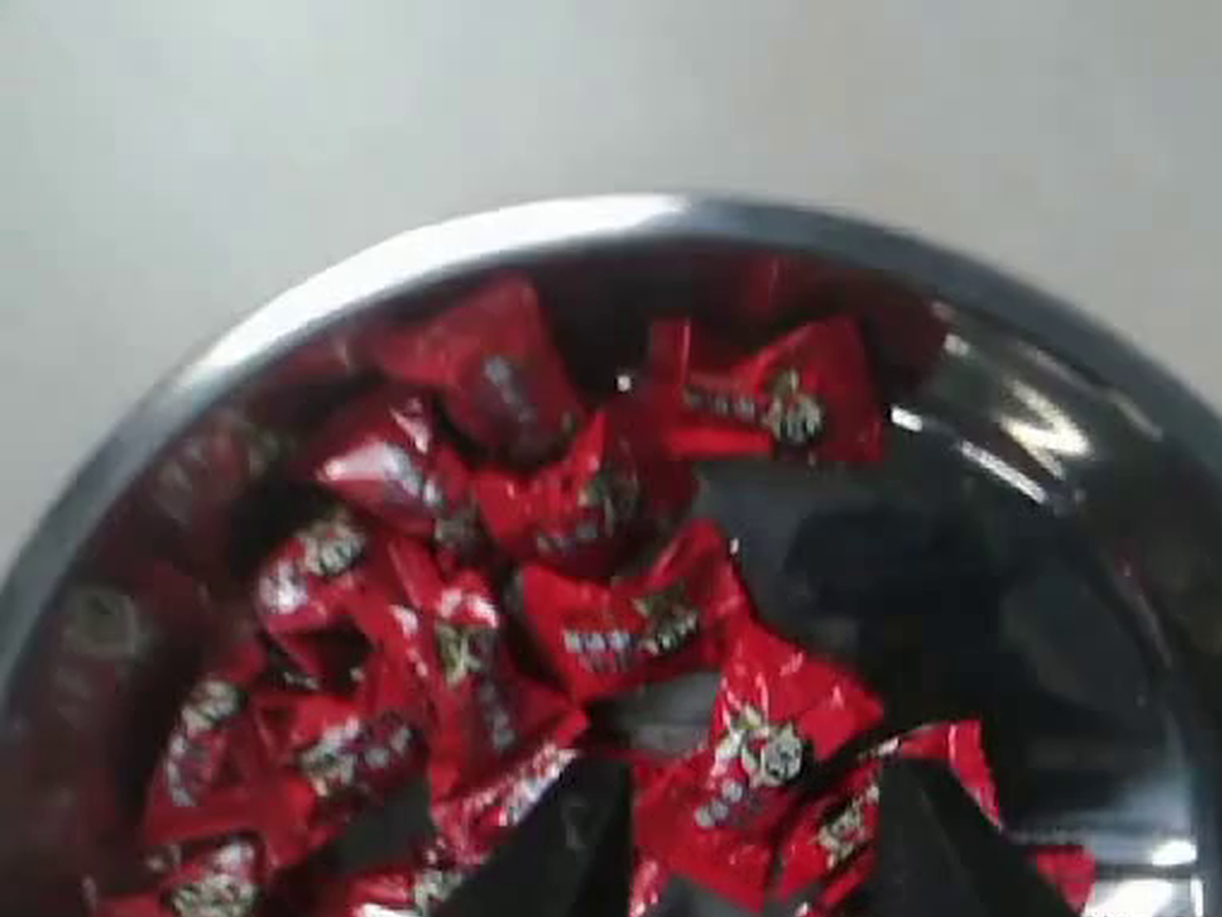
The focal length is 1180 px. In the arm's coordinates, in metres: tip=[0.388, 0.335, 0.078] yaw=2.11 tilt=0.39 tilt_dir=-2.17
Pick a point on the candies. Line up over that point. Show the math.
Candies: at (603, 625)
Where the gripper would land: (828, 718)
Offset right in the picture ≈ -0.037 m
Offset up in the picture ≈ 0.014 m
Picture right, in the arm's axes = (cos(yaw), sin(yaw)) = (cos(2.11), sin(2.11)) = (-0.513, 0.858)
Picture up, in the arm's axes = (-sin(yaw), cos(yaw)) = (-0.858, -0.513)
Move = offset right * picture right + offset up * picture up = -0.037 * (-0.513, 0.858) + 0.014 * (-0.858, -0.513) = (0.007, -0.039) m
New position = tip + move = (0.388, 0.335) + (0.007, -0.039) = (0.395, 0.296) m
Distance to move = sqrt(0.007^2 + (-0.039)^2) = 0.040 m
Lined up already (within 0.02 m)? 0.040 >= 0.02, so no
